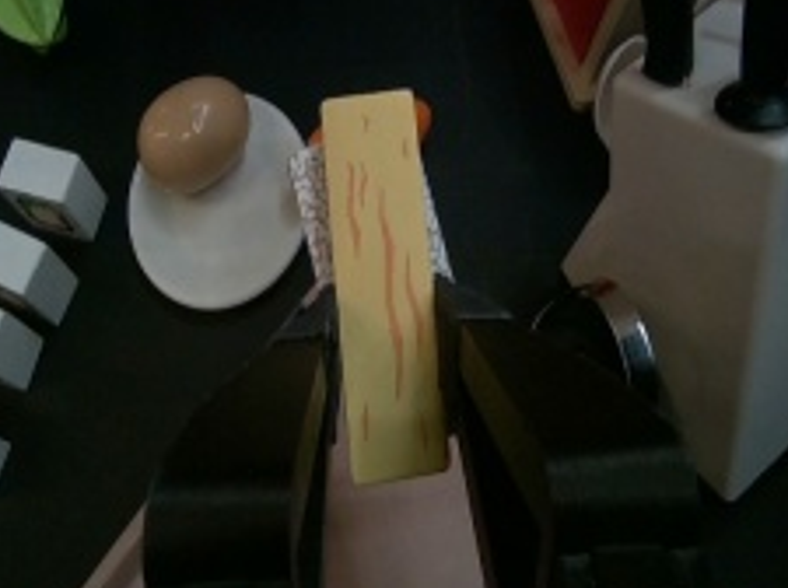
Prompt: If the robot picked up the knife block seen at (737,187), would it need to carry it left or right to reach the pale yellow block seen at (379,271)?
A: left B: right
Response: A: left

Prompt: With the gripper camera view in mind, would the pale yellow block seen at (379,271) be wider than 0.41 in?
A: No B: Yes
Response: B: Yes

